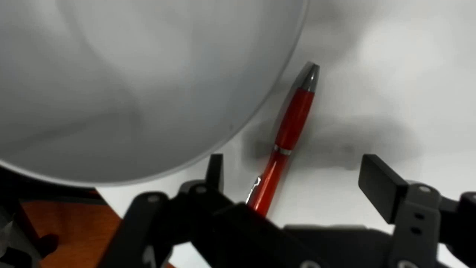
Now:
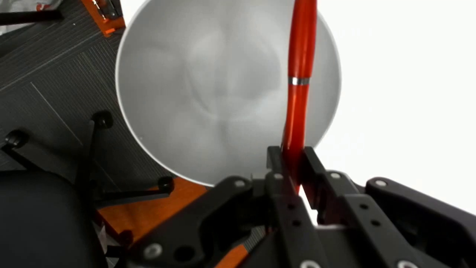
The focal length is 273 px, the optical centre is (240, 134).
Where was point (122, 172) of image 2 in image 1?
hidden
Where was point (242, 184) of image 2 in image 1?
on the gripper
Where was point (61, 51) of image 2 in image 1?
hidden
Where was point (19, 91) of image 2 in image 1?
out of view
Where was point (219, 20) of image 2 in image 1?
out of view
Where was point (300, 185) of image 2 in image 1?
moved
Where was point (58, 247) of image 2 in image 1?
out of view
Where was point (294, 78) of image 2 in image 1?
moved
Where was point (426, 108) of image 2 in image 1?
[453, 132]
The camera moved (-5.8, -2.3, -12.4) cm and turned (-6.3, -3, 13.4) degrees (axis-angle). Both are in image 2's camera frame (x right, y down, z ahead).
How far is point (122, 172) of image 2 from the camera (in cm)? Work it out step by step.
Match in image 1: hidden, so can't triangulate
Depth by eye ≈ 120.2 cm
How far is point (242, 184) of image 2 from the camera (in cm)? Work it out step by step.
Match in image 1: it moves with the camera, so can't triangulate
Depth by eye ≈ 11.9 cm
